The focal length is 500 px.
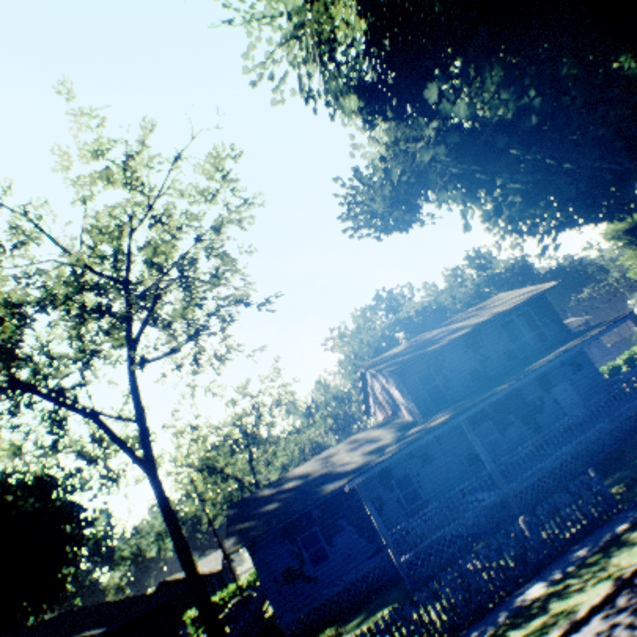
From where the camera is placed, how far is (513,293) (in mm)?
30569

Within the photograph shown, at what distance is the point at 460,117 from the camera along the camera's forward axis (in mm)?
16844

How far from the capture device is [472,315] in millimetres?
29824

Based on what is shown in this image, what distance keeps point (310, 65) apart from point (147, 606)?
25990mm

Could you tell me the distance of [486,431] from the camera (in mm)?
34894

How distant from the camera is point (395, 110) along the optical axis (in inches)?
820

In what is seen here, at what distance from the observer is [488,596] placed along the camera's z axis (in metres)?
12.1

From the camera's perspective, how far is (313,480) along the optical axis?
25608 millimetres

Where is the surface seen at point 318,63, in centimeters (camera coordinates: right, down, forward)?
(12, -991, 1948)

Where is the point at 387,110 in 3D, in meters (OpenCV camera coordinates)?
(3.15, -9.14, 21.68)

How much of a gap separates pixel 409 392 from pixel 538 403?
7001 mm

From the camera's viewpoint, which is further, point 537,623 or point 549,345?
point 549,345

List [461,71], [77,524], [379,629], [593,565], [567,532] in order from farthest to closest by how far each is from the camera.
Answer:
1. [77,524]
2. [461,71]
3. [567,532]
4. [379,629]
5. [593,565]

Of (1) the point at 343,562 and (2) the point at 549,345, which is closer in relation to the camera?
(1) the point at 343,562

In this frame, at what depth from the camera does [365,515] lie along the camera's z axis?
23.7 meters

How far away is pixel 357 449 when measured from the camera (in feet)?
88.6

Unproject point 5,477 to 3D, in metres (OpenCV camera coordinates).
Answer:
(-18.81, 9.69, 34.17)

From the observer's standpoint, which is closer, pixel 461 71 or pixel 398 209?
pixel 461 71

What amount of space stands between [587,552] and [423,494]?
13.1m

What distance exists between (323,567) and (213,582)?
51819mm

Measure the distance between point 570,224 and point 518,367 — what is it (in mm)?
8087

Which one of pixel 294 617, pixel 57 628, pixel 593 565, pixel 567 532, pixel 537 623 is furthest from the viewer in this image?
pixel 57 628

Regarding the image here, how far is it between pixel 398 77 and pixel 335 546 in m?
20.0
